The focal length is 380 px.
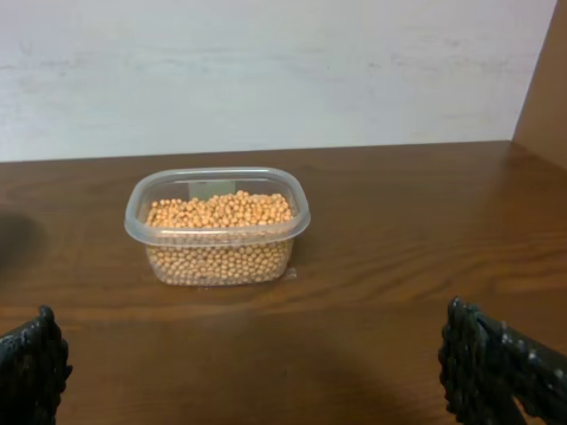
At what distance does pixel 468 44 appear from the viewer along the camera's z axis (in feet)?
1.99

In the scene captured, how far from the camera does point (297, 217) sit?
1.061ft

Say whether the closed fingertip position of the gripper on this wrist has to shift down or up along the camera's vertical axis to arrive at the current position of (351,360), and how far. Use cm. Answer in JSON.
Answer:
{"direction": "down", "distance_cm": 7.5}

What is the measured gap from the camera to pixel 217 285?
1.141ft

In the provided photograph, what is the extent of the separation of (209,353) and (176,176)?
0.18m

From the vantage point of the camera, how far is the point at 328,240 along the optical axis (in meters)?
0.42

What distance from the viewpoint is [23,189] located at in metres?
0.48

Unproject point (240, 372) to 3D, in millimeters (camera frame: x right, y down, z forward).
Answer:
(-32, 115, 274)

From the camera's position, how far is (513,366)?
7.3cm

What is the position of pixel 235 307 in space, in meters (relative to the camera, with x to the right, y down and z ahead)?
(-0.042, 0.082, 0.327)

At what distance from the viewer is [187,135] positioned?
58.4cm

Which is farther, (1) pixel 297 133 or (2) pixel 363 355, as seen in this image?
(1) pixel 297 133

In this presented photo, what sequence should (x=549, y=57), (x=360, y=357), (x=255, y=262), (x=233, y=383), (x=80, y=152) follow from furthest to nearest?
1. (x=549, y=57)
2. (x=80, y=152)
3. (x=255, y=262)
4. (x=360, y=357)
5. (x=233, y=383)

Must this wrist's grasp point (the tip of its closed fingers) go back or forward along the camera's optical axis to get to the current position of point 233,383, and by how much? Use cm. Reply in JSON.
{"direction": "forward", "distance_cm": 17.2}

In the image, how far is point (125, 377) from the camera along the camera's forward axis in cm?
26.3

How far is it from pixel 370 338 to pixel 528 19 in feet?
1.89

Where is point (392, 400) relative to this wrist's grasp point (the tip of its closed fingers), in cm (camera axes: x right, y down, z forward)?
(8.2, 9.2, 17.1)

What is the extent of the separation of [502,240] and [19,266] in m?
0.50

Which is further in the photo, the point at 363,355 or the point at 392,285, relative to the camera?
the point at 392,285

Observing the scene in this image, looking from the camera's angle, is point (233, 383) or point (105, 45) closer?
point (233, 383)

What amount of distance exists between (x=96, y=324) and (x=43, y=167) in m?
0.35

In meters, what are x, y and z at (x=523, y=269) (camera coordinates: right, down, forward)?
(0.231, 0.055, 0.394)

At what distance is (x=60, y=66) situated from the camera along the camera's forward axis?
496mm

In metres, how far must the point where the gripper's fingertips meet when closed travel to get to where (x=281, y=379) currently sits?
0.20

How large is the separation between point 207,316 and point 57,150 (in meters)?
0.41

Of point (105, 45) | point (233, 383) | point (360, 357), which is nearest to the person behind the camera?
point (233, 383)

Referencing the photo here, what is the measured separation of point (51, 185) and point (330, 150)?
1.372 ft
